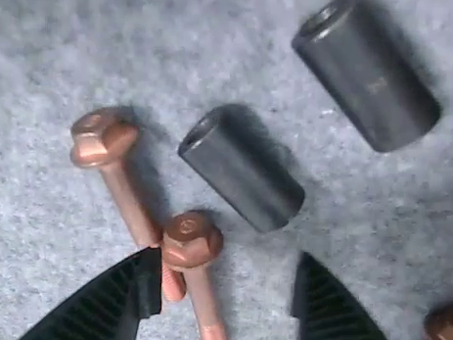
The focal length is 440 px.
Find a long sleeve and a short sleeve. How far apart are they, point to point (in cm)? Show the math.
Long sleeve: pixel (368, 72), depth ≈ 9.5 cm
Short sleeve: pixel (241, 182), depth ≈ 11.6 cm
Offset across the image ≈ 3.5 cm
Depth offset = 11.6 − 9.5 = 2.1 cm
Total distance = √(offset across the image² + depth offset²) = √(3.5² + 2.1²) = 4.1 cm
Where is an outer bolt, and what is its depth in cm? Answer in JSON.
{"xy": [451, 339], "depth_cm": 13.9}
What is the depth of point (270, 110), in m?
0.12
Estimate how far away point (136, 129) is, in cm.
12.2
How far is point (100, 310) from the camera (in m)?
0.10
